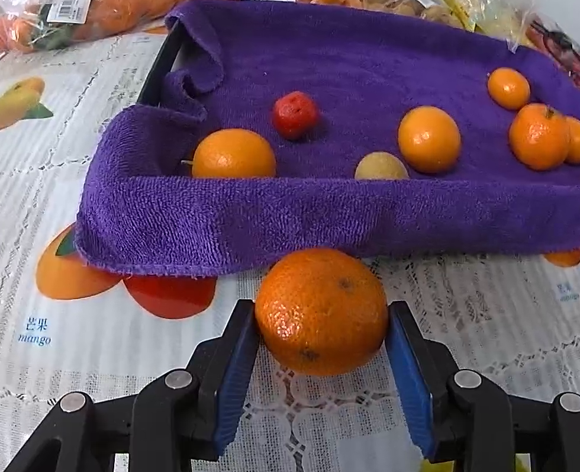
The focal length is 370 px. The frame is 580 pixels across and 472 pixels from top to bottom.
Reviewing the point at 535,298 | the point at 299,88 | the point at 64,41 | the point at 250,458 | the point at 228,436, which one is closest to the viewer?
the point at 228,436

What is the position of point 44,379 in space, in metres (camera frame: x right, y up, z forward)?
(-0.091, -0.053, 0.103)

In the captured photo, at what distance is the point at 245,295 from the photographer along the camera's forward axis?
0.441ft

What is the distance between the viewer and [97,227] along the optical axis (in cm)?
12.6

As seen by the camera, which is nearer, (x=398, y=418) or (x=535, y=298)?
(x=398, y=418)

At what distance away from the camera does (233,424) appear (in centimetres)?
7.8

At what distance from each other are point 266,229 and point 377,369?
0.063 meters

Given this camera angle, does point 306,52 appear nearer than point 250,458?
No

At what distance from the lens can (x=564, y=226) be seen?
146mm

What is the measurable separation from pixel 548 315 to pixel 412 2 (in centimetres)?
31.3

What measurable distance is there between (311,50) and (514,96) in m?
0.162

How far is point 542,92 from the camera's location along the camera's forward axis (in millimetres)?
252

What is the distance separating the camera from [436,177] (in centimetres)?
17.9

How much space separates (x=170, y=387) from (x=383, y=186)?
9.3 centimetres

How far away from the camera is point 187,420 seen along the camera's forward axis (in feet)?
0.234

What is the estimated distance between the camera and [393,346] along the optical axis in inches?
3.88

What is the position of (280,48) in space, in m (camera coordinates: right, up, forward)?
(-0.009, 0.141, 0.249)

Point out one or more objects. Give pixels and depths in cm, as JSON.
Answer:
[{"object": "pale yellow fruit", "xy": [380, 166], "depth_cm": 14.8}, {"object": "small red fruit", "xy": [295, 115], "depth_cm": 16.9}, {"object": "dark tray", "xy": [158, 70], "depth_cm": 16.9}, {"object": "purple towel", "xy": [327, 215], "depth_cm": 12.3}, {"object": "large mandarin", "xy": [321, 310], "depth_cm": 9.9}]
